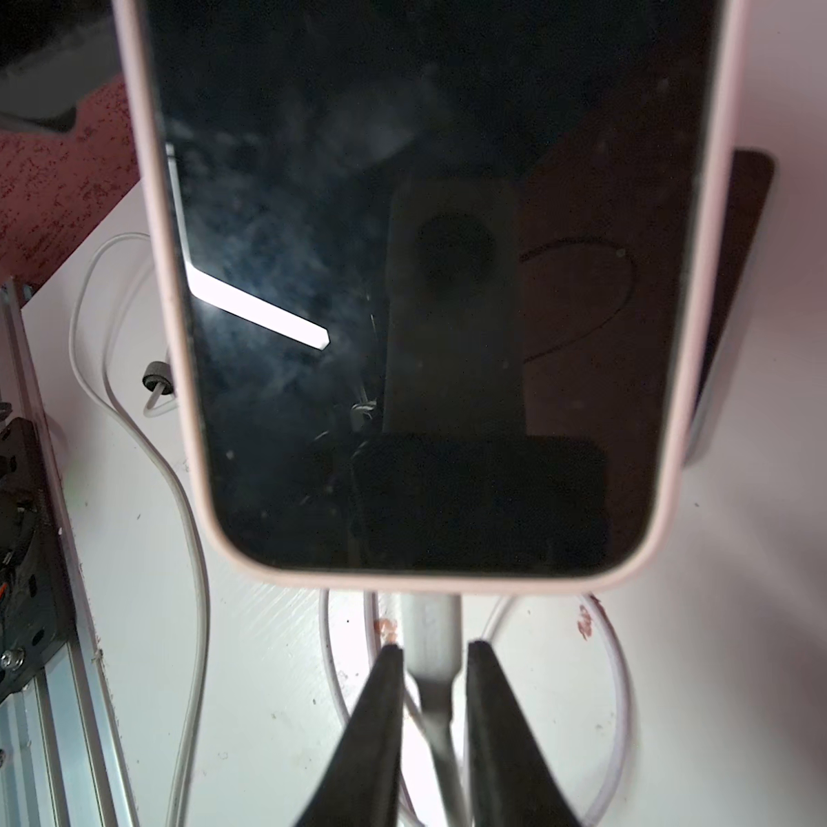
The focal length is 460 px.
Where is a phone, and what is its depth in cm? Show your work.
Location: (434, 185)
Edges: (162, 295), (710, 295)
Span in pixels = 710 - 162 = 548 px
Real span ~ 7.2 cm
Distance = focal length * real span / span in pixels = 460 * 7.2 / 548 = 6.0 cm
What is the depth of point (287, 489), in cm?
6.8
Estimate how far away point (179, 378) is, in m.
0.068
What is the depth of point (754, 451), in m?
0.186
